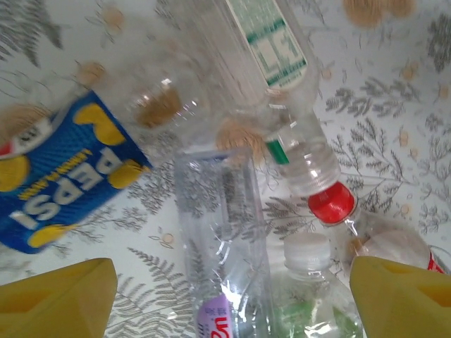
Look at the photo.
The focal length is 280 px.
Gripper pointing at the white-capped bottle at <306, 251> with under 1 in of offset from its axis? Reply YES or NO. NO.
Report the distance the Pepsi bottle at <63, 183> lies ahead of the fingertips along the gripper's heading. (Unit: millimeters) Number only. 45
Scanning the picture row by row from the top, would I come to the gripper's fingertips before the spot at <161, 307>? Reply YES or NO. YES.
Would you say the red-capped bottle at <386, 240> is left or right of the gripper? right
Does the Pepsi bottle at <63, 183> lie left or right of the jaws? left
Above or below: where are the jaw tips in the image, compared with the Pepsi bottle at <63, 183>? Below.
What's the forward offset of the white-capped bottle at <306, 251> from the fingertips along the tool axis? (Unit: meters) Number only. 0.073
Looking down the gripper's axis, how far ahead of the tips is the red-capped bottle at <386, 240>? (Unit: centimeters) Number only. 10.3
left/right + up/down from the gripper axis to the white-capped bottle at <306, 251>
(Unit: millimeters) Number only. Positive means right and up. [51, -58]
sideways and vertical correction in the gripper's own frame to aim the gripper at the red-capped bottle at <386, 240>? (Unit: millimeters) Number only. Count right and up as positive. [125, -75]
